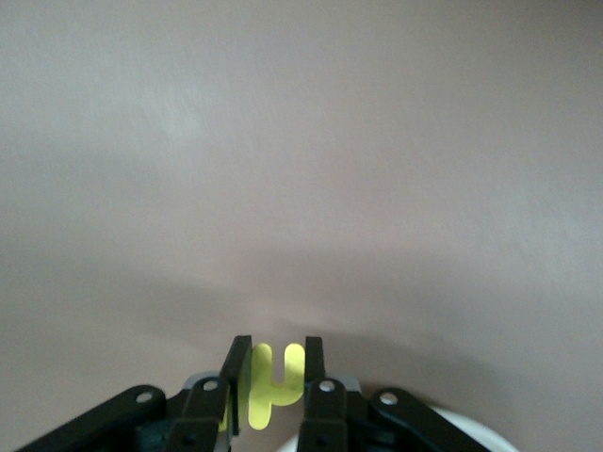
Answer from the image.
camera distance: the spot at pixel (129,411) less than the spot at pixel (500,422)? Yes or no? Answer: yes
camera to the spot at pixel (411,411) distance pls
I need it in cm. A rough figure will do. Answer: roughly 10 centimetres
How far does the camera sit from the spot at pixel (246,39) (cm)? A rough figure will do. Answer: roughly 21 centimetres
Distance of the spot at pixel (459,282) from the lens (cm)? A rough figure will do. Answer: roughly 22 centimetres
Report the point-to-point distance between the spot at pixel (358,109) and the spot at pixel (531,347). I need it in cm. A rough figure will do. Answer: roughly 18 centimetres
